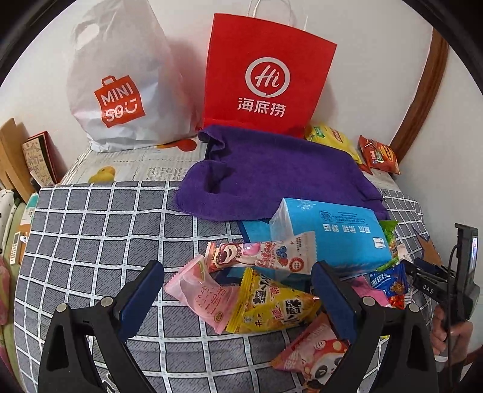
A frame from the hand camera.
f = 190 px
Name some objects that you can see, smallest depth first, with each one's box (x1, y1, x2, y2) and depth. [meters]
- red snack bag: [271, 313, 347, 392]; 0.113 m
- yellow snack bag: [226, 268, 321, 333]; 0.148 m
- pink bear snack package: [205, 231, 316, 274]; 0.152 m
- pink bear snack package: [164, 255, 239, 334]; 0.163 m
- blue tissue pack: [270, 198, 392, 277]; 0.180 m
- pink snack bag: [349, 276, 391, 307]; 0.185 m
- green snack bag: [376, 220, 398, 271]; 0.215 m
- red paper bag: [203, 14, 336, 137]; 0.272 m
- purple towel: [176, 125, 389, 221]; 0.306 m
- yellow snack bag: [305, 123, 363, 165]; 0.397 m
- red snack bag: [359, 135, 400, 174]; 0.442 m

